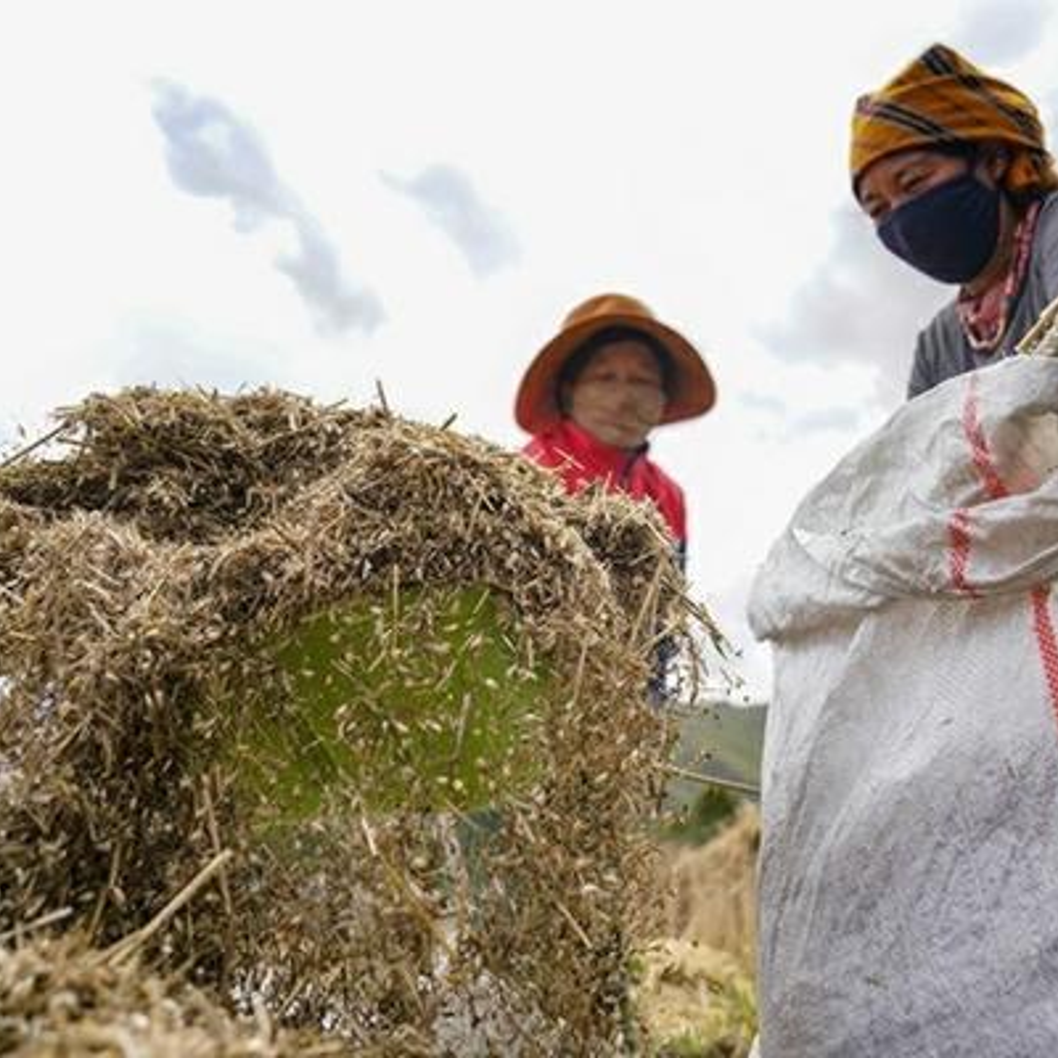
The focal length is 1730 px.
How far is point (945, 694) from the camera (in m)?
1.547
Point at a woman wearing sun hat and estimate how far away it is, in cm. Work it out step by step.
Pixel: (612, 400)
Opposite edges: (599, 294), (678, 548)
Size in the image = sqrt((678 - 599)^2 + (548 - 294)^2) = 266 px
Real size ≈ 46.0 cm
Depth = focal length * real size / size in the image = 1730 * 46.0 / 266 = 299.2 cm
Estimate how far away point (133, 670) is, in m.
1.368
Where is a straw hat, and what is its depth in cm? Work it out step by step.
Pixel: (583, 329)
Opposite edges: (527, 368), (699, 355)
Size in the image = sqrt((699 - 527)^2 + (368 - 355)^2) = 172 px
Real size ≈ 30.2 cm
Depth = focal length * real size / size in the image = 1730 * 30.2 / 172 = 303.8 cm
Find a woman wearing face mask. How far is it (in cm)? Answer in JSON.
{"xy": [1032, 252], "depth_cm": 188.0}
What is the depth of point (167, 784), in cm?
138.8
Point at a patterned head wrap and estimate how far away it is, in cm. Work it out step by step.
Pixel: (953, 120)
Opposite edges: (860, 99), (1043, 138)
Size in the image = sqrt((1043 - 860)^2 + (138 - 99)^2) = 187 px
Real size ≈ 21.0 cm
Depth = focal length * real size / size in the image = 1730 * 21.0 / 187 = 194.3 cm
